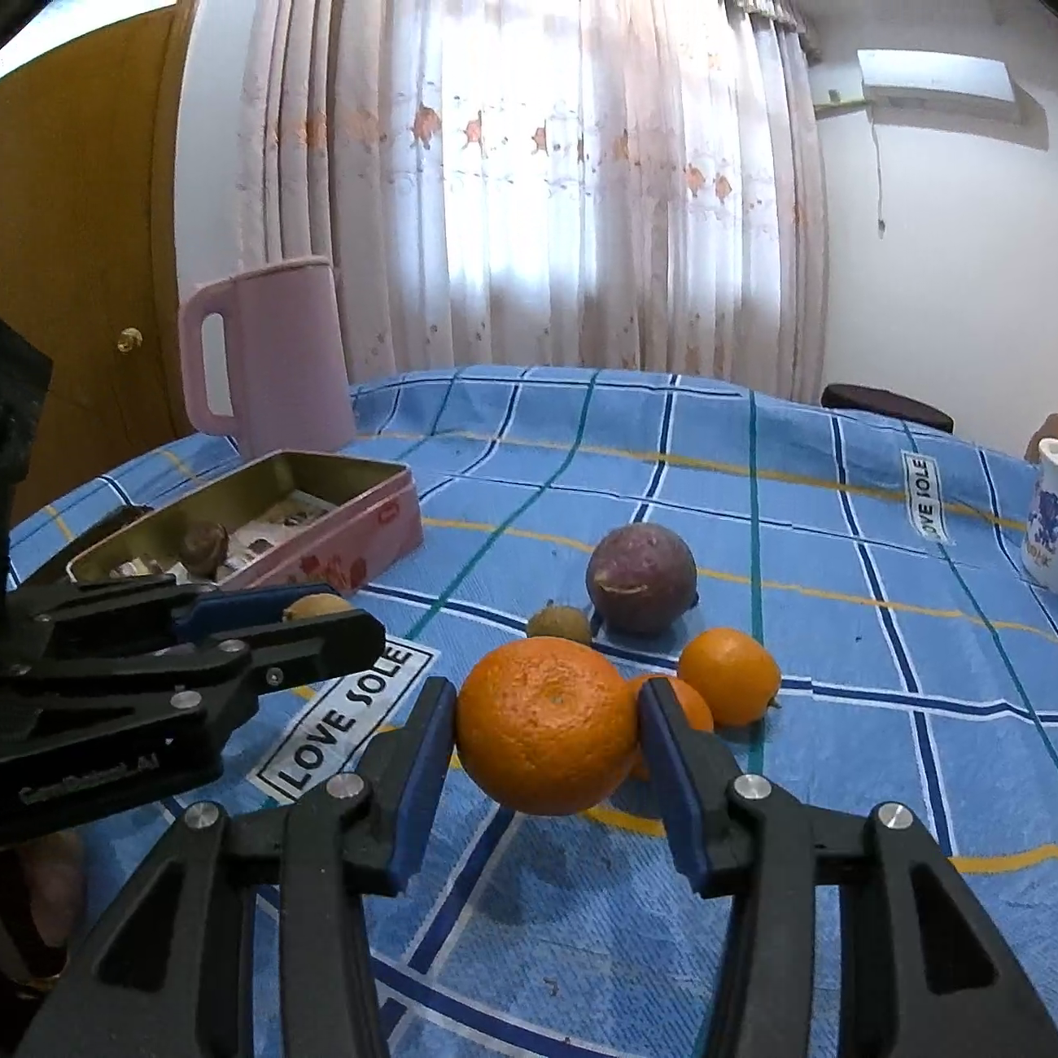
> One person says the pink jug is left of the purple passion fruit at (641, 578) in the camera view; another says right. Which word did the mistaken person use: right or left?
right
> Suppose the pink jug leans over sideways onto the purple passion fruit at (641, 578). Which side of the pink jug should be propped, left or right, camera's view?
right
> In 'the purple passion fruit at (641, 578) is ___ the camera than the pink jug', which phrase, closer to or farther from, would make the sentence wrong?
farther from
